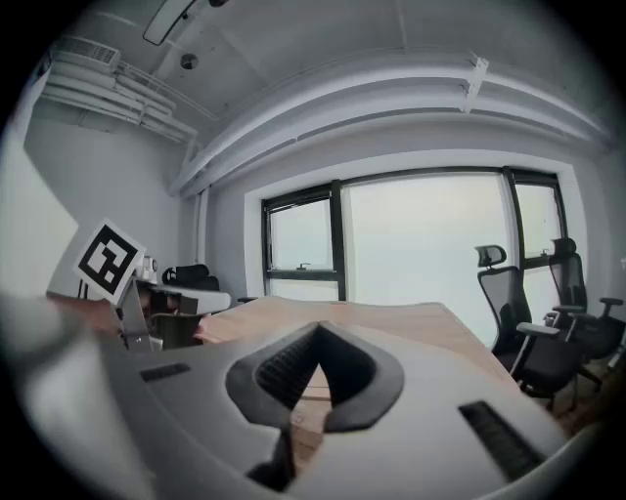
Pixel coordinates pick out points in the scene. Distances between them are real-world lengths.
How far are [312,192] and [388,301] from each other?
1.288m

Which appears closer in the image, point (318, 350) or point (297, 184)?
point (318, 350)

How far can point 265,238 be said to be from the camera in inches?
66.70

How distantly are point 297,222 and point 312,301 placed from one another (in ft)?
2.869

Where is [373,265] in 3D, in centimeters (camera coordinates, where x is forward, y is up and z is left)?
(127.6, -15.4, -51.6)

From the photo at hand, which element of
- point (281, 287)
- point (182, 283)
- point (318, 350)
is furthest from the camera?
point (281, 287)

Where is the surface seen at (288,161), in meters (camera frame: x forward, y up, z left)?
(1.259, 0.816, 0.263)

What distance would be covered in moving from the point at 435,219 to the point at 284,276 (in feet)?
5.213

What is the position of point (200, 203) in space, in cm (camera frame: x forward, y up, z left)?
(163.4, 59.8, 155.3)

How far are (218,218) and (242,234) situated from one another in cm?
59.5

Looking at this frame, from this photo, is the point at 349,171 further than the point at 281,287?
No

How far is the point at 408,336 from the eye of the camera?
49.6 cm

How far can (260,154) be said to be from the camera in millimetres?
1248

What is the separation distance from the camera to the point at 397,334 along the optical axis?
0.527 m

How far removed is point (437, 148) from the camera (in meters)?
0.744

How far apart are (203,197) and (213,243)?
0.626 meters

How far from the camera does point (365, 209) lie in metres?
1.312

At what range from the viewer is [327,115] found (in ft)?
2.555

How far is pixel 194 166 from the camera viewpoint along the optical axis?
1120 mm

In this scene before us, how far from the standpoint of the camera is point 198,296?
0.141 metres

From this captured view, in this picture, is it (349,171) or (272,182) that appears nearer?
(349,171)

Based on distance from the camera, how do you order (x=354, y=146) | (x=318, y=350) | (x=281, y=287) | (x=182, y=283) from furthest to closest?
1. (x=281, y=287)
2. (x=182, y=283)
3. (x=354, y=146)
4. (x=318, y=350)

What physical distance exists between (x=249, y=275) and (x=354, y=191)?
4.524 feet
